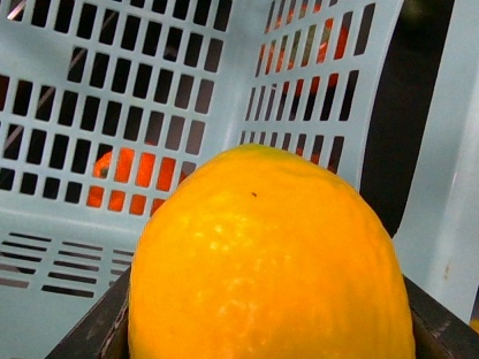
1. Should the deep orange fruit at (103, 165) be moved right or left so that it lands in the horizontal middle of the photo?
right
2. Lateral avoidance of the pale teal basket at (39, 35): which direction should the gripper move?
right
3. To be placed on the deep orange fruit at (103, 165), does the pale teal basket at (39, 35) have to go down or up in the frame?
down
